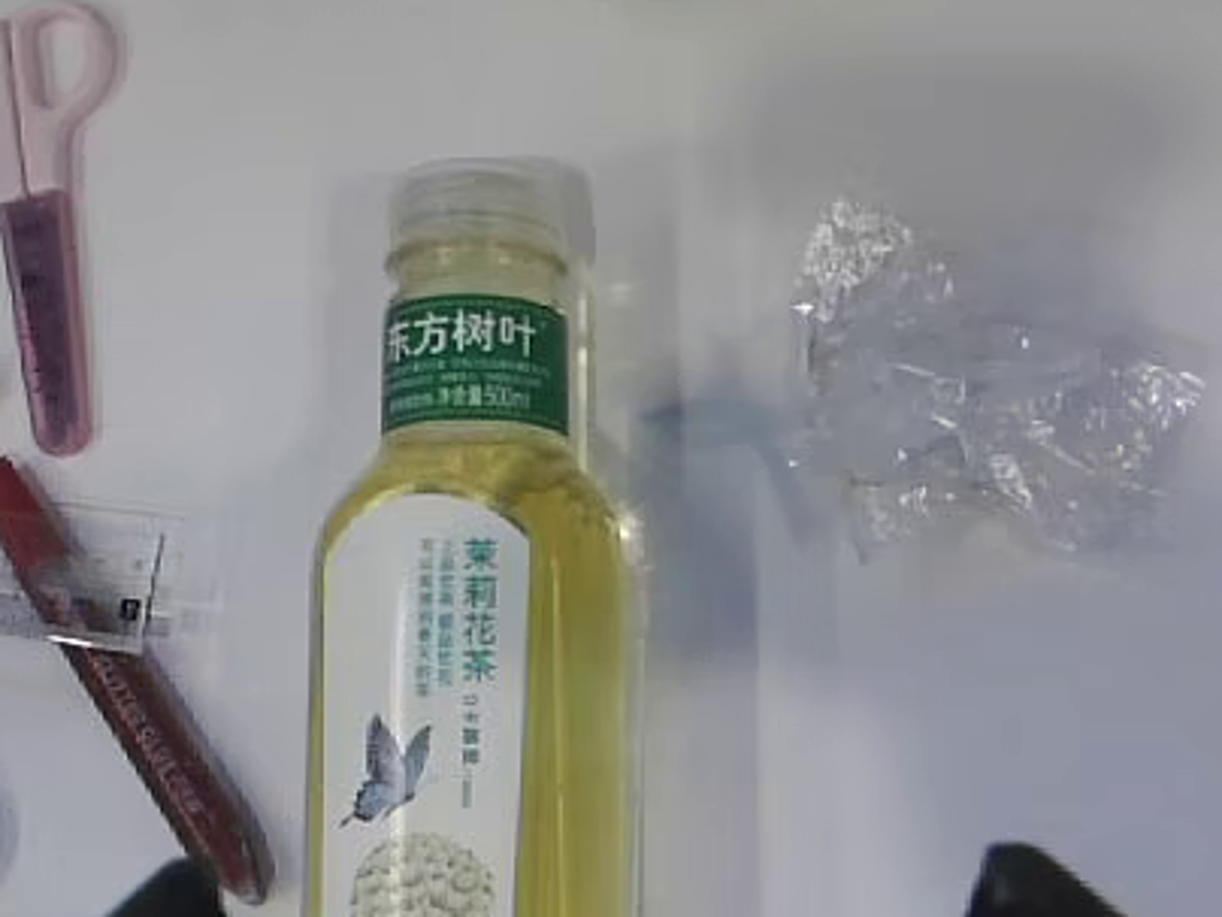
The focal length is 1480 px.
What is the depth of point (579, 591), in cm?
29.9
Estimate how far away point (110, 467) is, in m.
0.378
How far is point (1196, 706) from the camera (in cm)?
31.4
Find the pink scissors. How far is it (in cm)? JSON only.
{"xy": [28, 137], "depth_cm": 39.6}
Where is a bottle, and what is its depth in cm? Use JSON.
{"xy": [470, 797], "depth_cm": 28.2}
